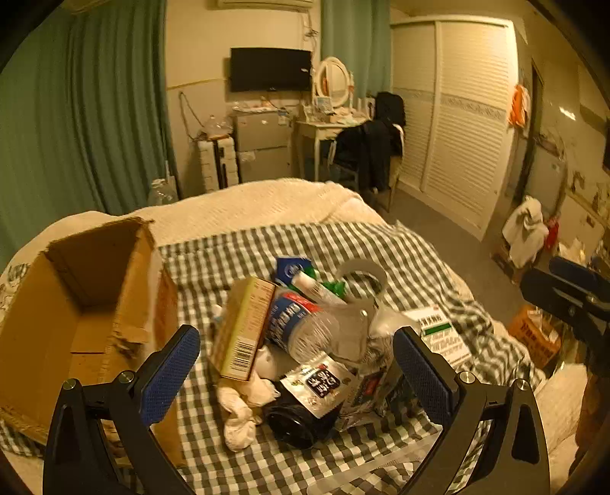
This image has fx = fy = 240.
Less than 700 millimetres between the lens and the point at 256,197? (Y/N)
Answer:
Y
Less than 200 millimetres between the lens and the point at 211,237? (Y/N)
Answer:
N
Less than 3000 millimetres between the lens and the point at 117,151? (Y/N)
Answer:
Y
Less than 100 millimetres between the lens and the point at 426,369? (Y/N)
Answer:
Y
